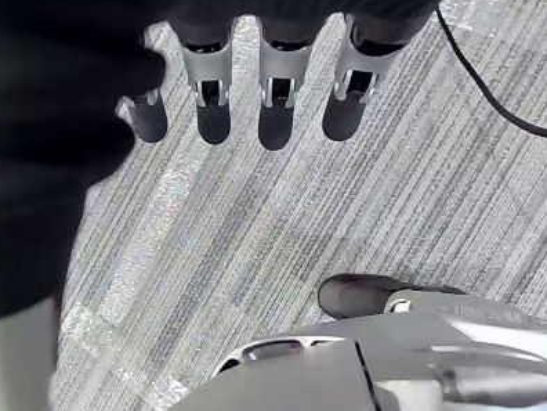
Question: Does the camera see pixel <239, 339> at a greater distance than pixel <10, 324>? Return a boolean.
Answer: True

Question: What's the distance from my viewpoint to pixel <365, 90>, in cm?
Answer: 15.4 centimeters

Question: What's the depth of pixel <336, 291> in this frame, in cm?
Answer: 56.4 centimeters

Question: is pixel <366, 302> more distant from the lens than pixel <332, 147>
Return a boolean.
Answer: False

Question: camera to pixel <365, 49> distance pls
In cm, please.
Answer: 12.8 centimeters

